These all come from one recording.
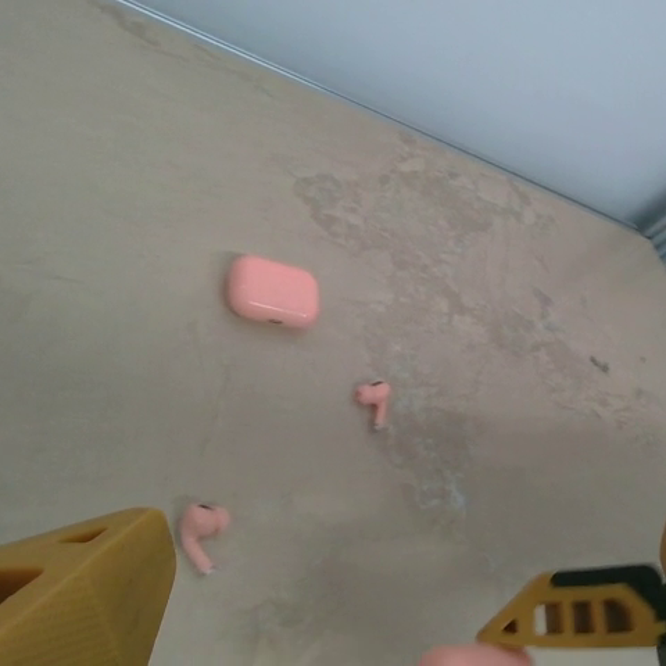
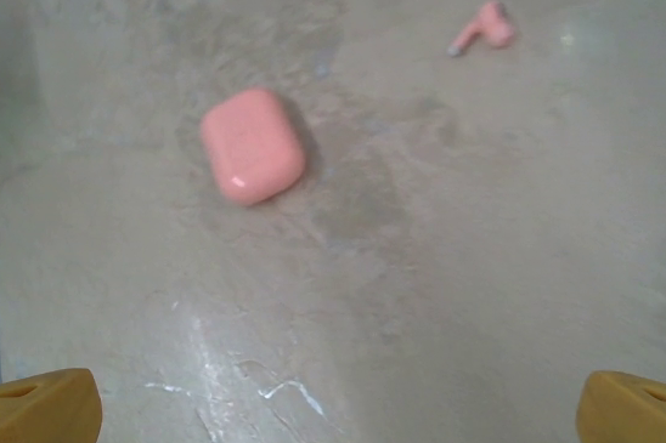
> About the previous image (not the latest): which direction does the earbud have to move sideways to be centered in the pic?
Right
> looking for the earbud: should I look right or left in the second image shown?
Right
